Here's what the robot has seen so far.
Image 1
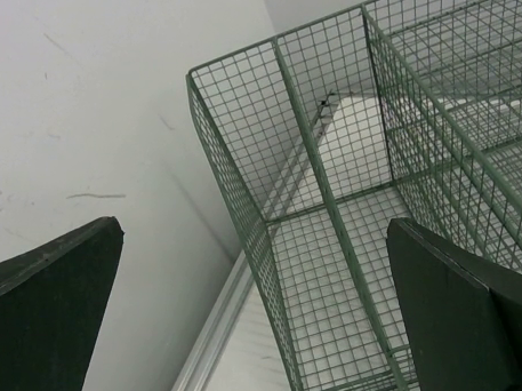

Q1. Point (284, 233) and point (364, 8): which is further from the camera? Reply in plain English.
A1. Point (284, 233), I'd say.

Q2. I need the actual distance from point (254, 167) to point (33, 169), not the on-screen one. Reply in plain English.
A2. I get 38.0 centimetres.

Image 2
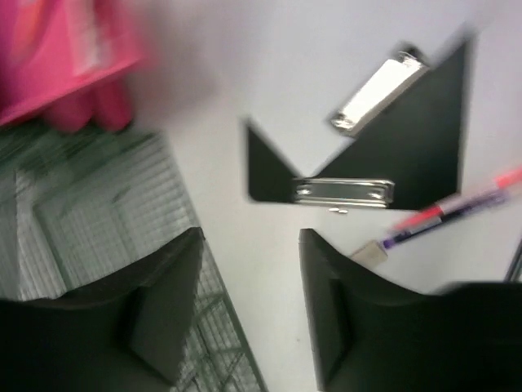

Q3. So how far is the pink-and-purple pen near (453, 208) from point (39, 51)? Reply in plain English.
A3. Roughly 41.0 centimetres in a straight line.

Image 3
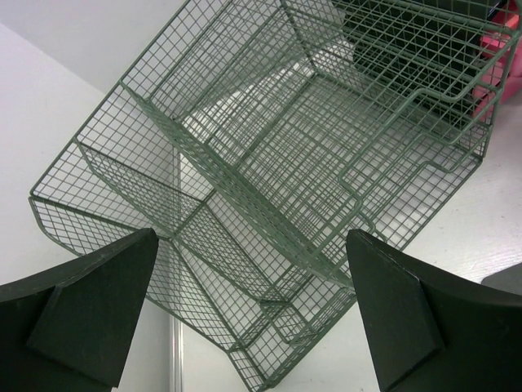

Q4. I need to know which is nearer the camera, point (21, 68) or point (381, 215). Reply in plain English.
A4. Point (381, 215) sits closer.

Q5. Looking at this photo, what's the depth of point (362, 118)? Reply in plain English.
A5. Estimated at 48.1 centimetres.

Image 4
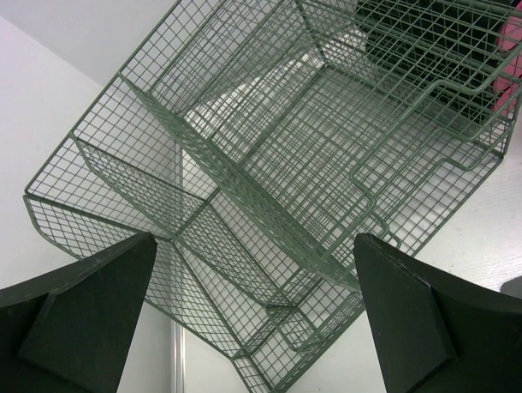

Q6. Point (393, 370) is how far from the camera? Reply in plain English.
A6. The depth is 10.4 centimetres.

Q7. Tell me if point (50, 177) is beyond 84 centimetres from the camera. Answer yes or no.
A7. no

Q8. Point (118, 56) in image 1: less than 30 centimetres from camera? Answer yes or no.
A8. no

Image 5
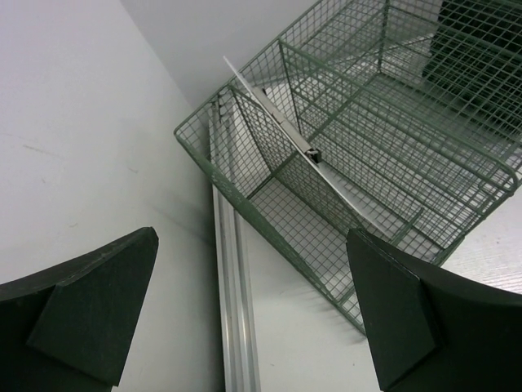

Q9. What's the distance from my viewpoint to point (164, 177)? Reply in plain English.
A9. Approximately 58.9 centimetres.

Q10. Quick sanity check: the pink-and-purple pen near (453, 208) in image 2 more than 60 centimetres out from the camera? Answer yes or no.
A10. no

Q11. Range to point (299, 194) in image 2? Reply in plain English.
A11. That's 34.9 centimetres.

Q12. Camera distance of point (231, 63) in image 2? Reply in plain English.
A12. Looks like 35.2 centimetres.

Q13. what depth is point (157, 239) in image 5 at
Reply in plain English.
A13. Maybe 15.4 centimetres.

